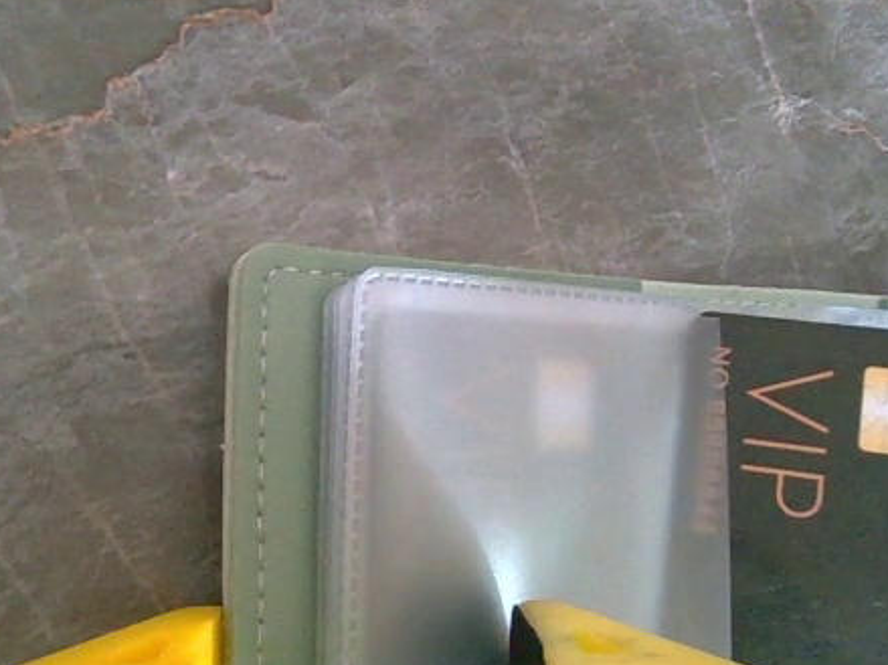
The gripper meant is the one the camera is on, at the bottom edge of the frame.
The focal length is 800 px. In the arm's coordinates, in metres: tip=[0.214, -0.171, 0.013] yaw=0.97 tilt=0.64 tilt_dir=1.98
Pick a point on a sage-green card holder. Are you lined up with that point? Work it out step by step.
Sage-green card holder: at (263, 532)
Where the gripper would land if lowered vertically: (380, 645)
Error right in the image ≈ -0.014 m
Error up in the image ≈ 0.015 m
Image right, in the arm's axes = (cos(yaw), sin(yaw)) = (cos(0.97), sin(0.97)) = (0.565, 0.825)
Image up, in the arm's axes = (-sin(yaw), cos(yaw)) = (-0.825, 0.565)
Move = error right · image right + error up · image up = -0.014 · (0.565, 0.825) + 0.015 · (-0.825, 0.565) = (-0.020, -0.003) m
Goal = tip + move = (0.214, -0.171) + (-0.020, -0.003) = (0.194, -0.174) m
Distance to move = √((-0.020)² + (-0.003)²) = 0.02022 m
Lined up (within 0.02 m)? 0.02022 ≥ 0.02, so no
